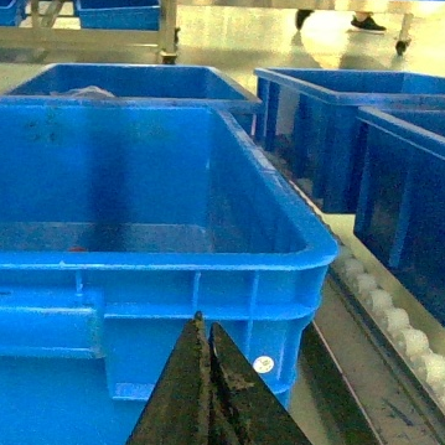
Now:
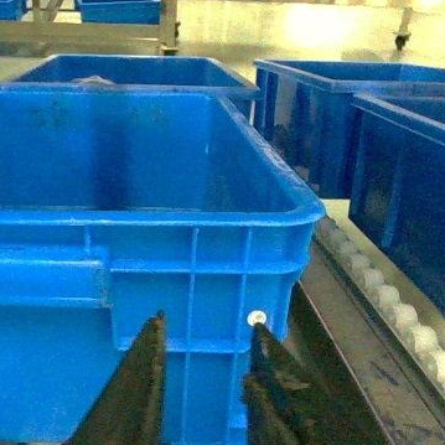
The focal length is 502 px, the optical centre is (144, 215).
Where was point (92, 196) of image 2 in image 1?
[88, 213]
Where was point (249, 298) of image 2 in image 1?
[256, 344]
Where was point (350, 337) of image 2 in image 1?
[359, 370]
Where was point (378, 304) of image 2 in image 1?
[387, 328]
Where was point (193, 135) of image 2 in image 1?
[194, 150]
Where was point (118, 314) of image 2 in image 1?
[112, 362]
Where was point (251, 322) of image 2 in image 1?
[256, 368]
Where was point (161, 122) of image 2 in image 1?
[160, 136]
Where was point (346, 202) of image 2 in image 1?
[351, 218]
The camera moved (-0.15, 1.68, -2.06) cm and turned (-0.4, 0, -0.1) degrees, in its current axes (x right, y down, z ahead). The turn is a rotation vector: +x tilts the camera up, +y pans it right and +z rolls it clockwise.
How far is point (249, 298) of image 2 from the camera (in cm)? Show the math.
Same point in image 1: (256, 344)
Lens distortion: small
Without the rotation = (256, 344) rotated by (0.4, 0, 0.1) degrees = (256, 340)
Shift in y = 340 - 298 = 42 px
Pixels from centre = 340 - 215 = 125 px
Depth = (focal length * move down - pixels from centre * move ahead) / shift = (502 * 1.68 - 125 * (-2.06)) / 42 = (843.36 - (-257.5)) / 42 = 1100.86 / 42 = 26.2 cm
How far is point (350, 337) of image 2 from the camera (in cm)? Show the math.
Same point in image 1: (359, 370)
Lens distortion: small
Without the rotation = (359, 370) rotated by (0.4, 0, 0.1) degrees = (358, 367)
Shift in y = 367 - 337 = 30 px
Pixels from centre = 367 - 215 = 152 px
Depth = (focal length * move down - pixels from centre * move ahead) / shift = (502 * 1.68 - 152 * (-2.06)) / 30 = (843.36 - (-313.12)) / 30 = 1156.48 / 30 = 38.5 cm
